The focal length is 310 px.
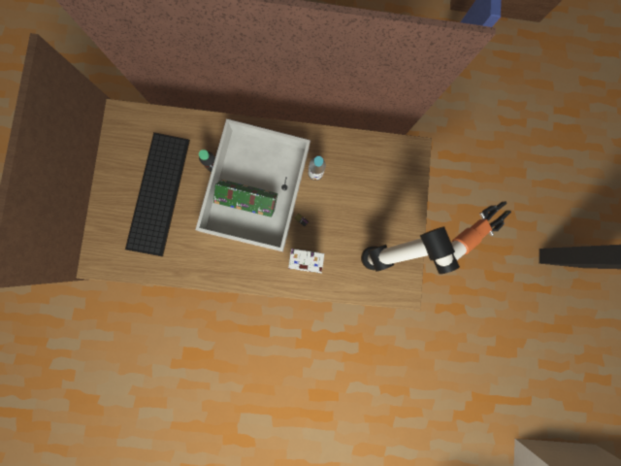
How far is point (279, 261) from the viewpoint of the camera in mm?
1132

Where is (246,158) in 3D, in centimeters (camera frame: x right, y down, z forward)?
(-23.5, -27.4, 115.6)

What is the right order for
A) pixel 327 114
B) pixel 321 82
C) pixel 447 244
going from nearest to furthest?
1. pixel 447 244
2. pixel 321 82
3. pixel 327 114

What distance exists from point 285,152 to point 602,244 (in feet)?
6.93

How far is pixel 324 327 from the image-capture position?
5.977ft

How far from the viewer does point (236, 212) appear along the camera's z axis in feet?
3.73

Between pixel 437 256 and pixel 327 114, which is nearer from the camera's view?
pixel 437 256

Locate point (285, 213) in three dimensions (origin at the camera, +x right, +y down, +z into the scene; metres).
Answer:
(-0.091, -0.073, 1.146)

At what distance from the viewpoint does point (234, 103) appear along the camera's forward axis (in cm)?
141.6

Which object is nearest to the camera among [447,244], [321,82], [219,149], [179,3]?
[447,244]

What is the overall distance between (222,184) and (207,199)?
0.07m

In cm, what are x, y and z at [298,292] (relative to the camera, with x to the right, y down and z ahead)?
(-4.4, 21.5, 112.6)

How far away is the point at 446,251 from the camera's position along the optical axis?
799 mm

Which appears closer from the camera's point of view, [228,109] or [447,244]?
[447,244]

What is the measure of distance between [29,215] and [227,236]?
0.54m

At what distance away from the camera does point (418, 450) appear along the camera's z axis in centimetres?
179.0

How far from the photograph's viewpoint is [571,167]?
2.00 metres

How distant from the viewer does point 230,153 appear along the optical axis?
3.786 ft

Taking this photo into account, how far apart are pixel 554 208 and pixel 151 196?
7.429 feet

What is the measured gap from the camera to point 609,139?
6.665 feet

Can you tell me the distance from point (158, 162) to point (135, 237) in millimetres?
278

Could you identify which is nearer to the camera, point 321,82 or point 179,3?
point 179,3

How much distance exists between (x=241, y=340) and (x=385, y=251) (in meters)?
1.16
